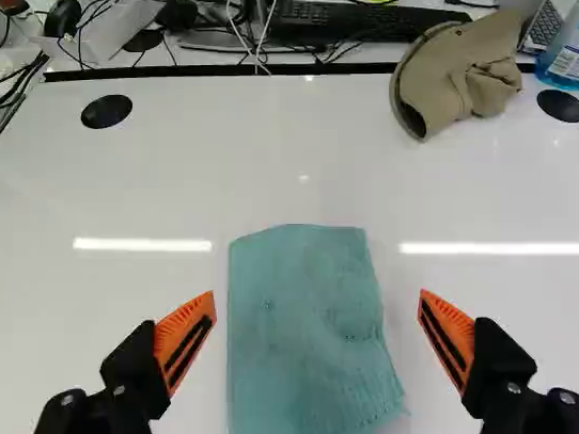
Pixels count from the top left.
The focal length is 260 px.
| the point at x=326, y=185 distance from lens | 37.4 cm |
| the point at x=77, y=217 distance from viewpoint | 38.6 cm |
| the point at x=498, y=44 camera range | 45.1 cm |
